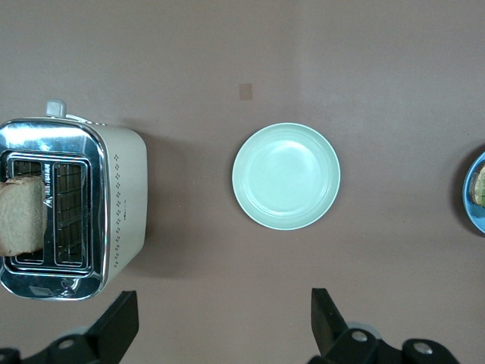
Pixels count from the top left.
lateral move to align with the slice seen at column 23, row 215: Left: 27cm.
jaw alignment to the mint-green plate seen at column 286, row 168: Right: 9cm / up: 6cm.
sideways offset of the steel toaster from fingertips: Left: 19cm.
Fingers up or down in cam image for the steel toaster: Up.
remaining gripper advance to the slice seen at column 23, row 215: 21cm.
